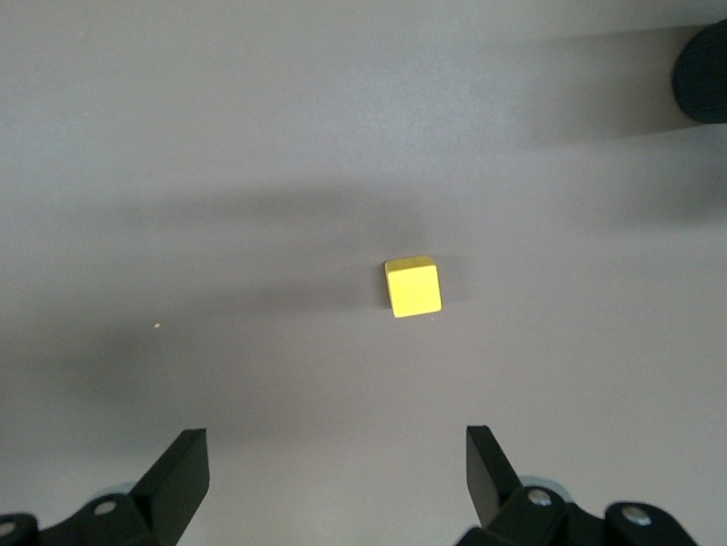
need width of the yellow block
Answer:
5.2 centimetres
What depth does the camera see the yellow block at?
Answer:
44.2 centimetres
